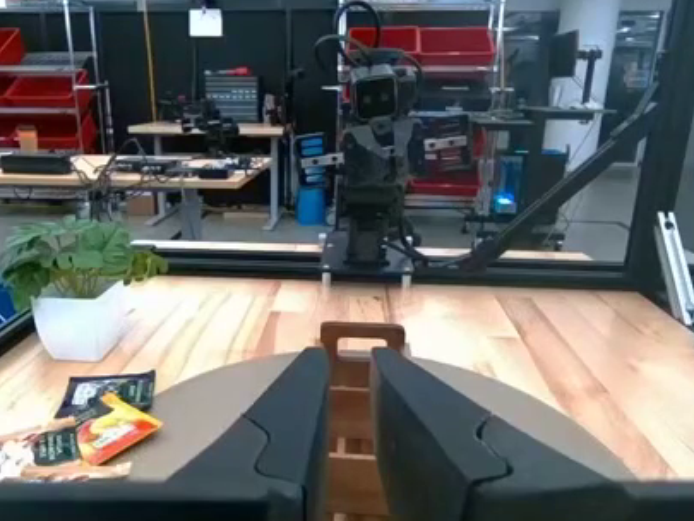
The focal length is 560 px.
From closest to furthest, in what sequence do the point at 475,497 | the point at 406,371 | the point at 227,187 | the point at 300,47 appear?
the point at 475,497
the point at 406,371
the point at 227,187
the point at 300,47

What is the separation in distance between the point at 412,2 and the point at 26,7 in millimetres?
3138

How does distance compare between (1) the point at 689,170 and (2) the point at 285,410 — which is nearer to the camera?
(2) the point at 285,410

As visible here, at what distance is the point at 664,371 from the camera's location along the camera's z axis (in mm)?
551

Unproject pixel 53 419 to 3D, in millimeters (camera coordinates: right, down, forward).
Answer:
(-233, 126, 417)

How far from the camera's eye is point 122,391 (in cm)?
45.7

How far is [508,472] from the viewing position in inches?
2.43

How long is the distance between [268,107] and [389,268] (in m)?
4.049

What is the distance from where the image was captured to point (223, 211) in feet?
14.591

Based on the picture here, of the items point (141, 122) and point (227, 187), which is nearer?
point (227, 187)

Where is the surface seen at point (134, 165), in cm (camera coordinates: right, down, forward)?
(-87.3, -38.9, 221.6)

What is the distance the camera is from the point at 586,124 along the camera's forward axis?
160.02 inches

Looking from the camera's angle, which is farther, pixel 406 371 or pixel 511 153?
pixel 511 153

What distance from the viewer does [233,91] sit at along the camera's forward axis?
455.5 centimetres

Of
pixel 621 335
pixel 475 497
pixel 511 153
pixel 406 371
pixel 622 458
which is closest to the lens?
pixel 475 497

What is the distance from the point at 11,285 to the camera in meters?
0.476

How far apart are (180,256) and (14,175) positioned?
5.272 feet

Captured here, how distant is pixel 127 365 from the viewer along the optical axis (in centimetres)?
51.1

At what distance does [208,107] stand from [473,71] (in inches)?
81.91

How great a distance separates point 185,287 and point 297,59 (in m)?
4.164

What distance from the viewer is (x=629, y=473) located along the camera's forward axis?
1.301 ft

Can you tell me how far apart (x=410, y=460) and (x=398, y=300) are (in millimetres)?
630

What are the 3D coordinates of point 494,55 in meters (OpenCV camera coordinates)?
(1.084, -1.523, 4.281)
